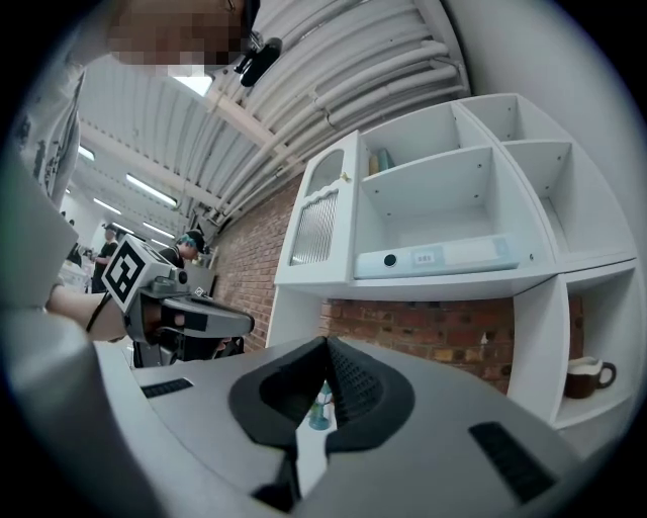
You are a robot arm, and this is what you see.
(1) Locate any shelves and estimate the distance from the camera (metres).
Solution: <444, 191>, 0.403 meters
(2) How far are pixel <191, 223> and pixel <396, 277> from each other?
Solution: 4.978 meters
